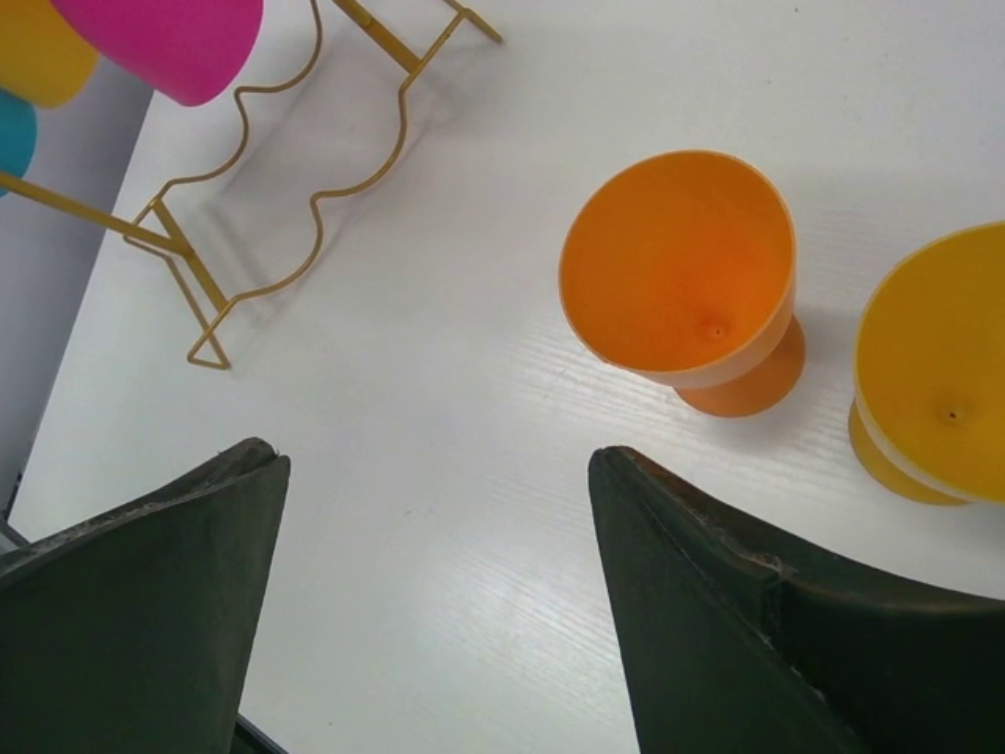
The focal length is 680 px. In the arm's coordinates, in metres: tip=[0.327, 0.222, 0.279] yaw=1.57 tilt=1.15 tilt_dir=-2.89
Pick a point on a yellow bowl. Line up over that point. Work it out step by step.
Yellow bowl: pixel (986, 349)
Where the gripper would land: (683, 494)
Offset right in the image ≈ 0.131 m
Offset up in the image ≈ 0.048 m
Image right, in the arm's axes = (cos(yaw), sin(yaw)) = (cos(1.57), sin(1.57)) = (0.001, 1.000)
Image up, in the arm's axes = (-sin(yaw), cos(yaw)) = (-1.000, 0.001)
Move = offset right × image right + offset up × image up = 0.131 × (0.001, 1.000) + 0.048 × (-1.000, 0.001) = (-0.048, 0.131) m
New position = tip + move = (0.327, 0.222) + (-0.048, 0.131) = (0.279, 0.353) m
Length of the move = √((-0.048)² + 0.131²) = 0.140 m
Lined up before the move (within 0.02 m)? 0.140 ≥ 0.02, so no
